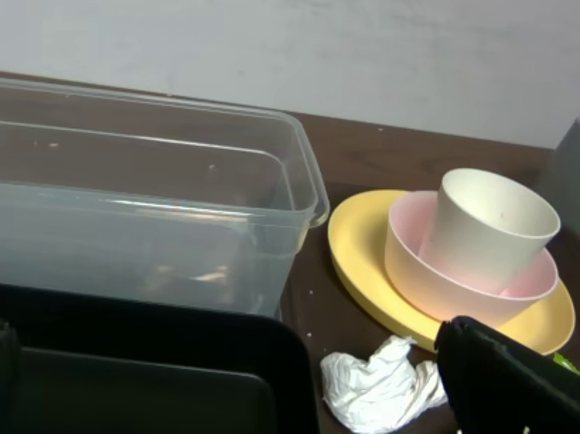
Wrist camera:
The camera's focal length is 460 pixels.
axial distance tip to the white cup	17.0 centimetres
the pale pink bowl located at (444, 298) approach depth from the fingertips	17.0 centimetres
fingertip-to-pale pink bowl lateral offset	14.6 centimetres right
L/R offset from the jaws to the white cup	16.4 centimetres right
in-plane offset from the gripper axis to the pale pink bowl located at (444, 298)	14.6 centimetres right, 13.4 centimetres down
